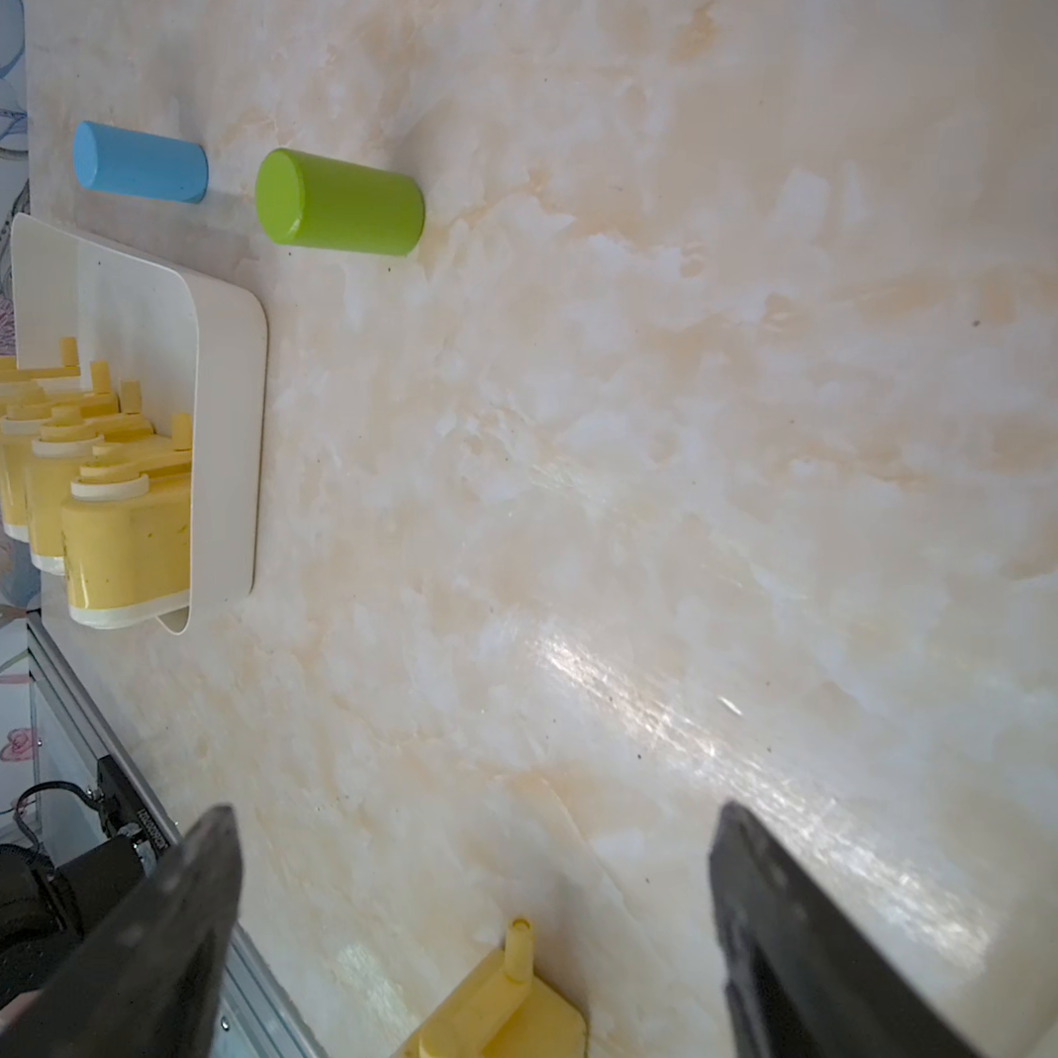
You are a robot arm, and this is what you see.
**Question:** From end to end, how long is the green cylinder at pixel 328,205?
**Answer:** 6.2 centimeters

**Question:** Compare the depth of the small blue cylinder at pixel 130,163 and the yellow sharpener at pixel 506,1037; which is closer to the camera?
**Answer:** the yellow sharpener

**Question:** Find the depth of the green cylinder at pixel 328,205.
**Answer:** 22.7 centimeters

